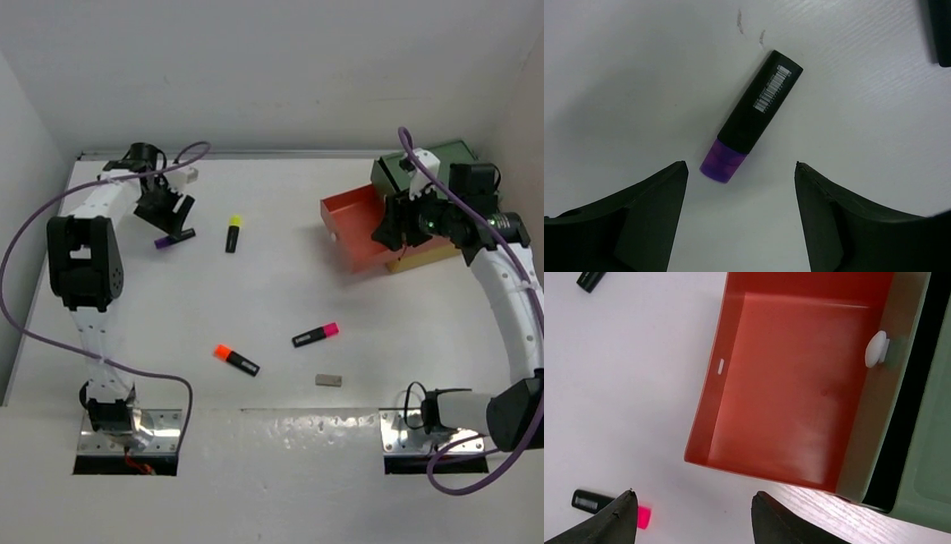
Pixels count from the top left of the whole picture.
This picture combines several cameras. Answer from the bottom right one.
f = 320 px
Query: Does the white knob seen at [875, 348] appear on the right-hand side relative to the gripper?
Result: Yes.
Query: Align with the coral-red drawer seen at [785, 398]: left or right?
Result: Right.
Query: How far ahead of your fingertips is the white knob seen at [875, 348], counting only the way the gripper faces, in millimetres?
Result: 84 mm.
Query: How far in front of the tool tip does the coral-red drawer seen at [785, 398] sit along the approach axis, ignoring sideways offset, in millimetres?
Result: 159 mm.
